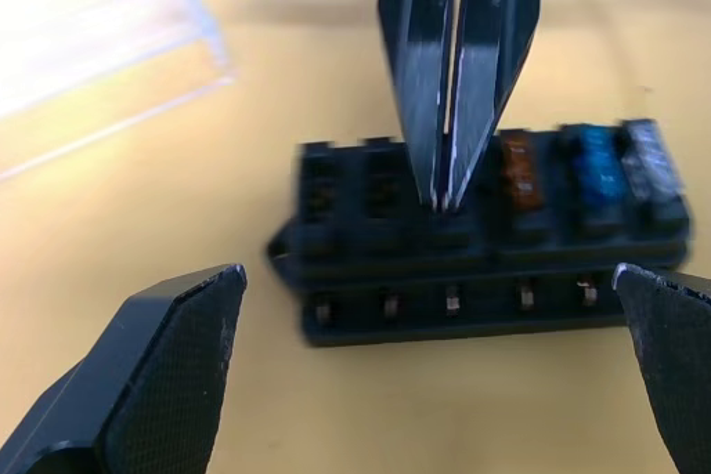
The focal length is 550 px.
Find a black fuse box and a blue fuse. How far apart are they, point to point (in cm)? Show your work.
Black fuse box: at (383, 268), depth ≈ 12.5 cm
Blue fuse: at (602, 178), depth ≈ 12.4 cm
Gap across the image ≈ 5.4 cm
Depth gap = 12.5 - 12.4 = 0.1 cm
Straight-line distance = sqrt(gap across the image^2 + depth gap^2) = sqrt(5.4^2 + 0.1^2) = 5.4 cm
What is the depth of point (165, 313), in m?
0.072
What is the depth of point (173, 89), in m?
0.190
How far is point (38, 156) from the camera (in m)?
0.179
